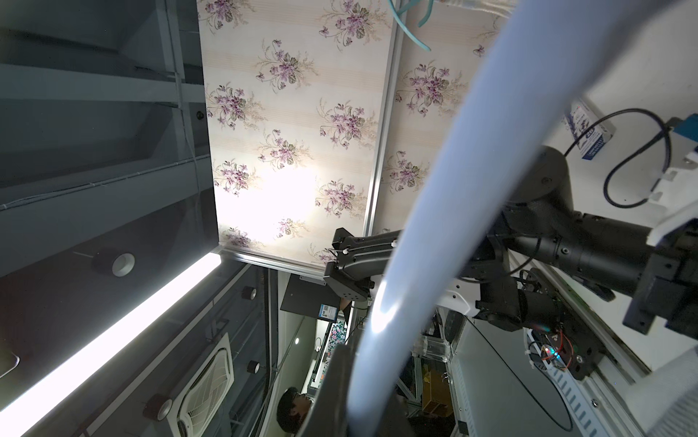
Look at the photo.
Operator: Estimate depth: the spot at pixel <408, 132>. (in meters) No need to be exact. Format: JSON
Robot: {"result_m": 0.68}
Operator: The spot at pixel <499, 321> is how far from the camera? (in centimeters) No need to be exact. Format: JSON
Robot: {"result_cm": 42}
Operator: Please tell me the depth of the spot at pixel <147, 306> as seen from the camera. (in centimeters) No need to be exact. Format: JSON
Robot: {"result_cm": 61}
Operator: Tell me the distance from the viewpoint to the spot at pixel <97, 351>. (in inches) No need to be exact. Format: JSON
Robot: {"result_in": 20}
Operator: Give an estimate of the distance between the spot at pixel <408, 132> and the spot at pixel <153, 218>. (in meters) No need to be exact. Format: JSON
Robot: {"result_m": 2.69}
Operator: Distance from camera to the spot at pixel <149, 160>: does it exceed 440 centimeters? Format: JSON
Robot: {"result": false}
